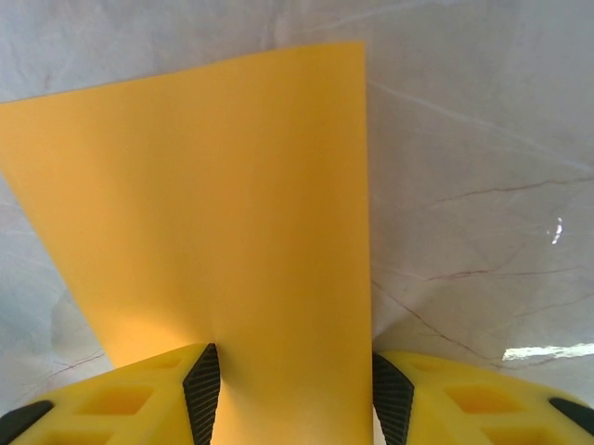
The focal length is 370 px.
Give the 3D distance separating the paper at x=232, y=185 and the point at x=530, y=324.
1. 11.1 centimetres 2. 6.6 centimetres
2
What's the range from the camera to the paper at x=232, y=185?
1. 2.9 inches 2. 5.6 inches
1
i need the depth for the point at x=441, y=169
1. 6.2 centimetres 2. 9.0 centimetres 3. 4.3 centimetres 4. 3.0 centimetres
1
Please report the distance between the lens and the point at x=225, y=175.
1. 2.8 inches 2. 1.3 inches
1
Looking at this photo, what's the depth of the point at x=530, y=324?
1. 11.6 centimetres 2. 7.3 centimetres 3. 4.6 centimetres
2
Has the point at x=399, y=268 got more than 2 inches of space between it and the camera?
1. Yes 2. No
1
